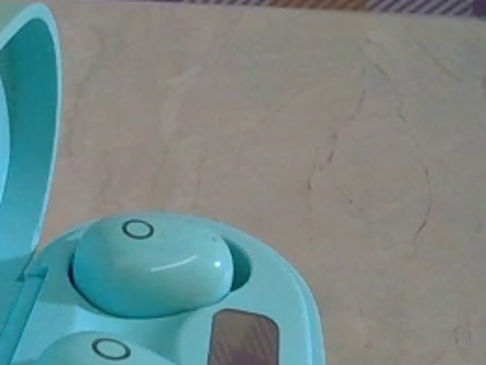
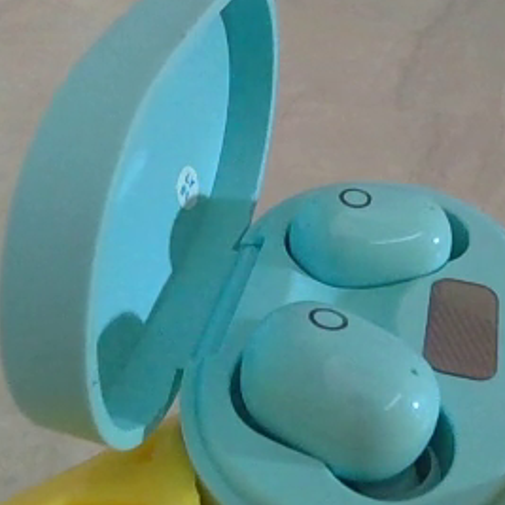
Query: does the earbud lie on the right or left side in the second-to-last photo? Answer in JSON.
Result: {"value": "left"}
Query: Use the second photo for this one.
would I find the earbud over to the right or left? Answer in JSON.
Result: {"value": "right"}
